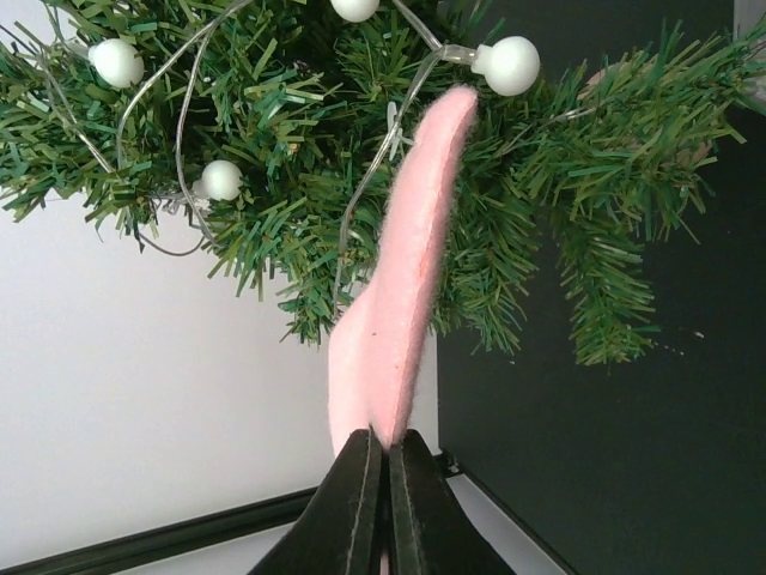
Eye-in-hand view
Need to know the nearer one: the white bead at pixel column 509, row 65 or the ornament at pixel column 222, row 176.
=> Pretty sure it's the white bead.
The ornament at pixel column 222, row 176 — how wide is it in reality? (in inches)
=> Maybe 0.6 in.
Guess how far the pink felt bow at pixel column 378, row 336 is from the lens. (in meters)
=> Close to 0.087 m.
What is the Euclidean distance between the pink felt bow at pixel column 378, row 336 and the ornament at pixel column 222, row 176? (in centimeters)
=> Around 11.7 cm, point to point.
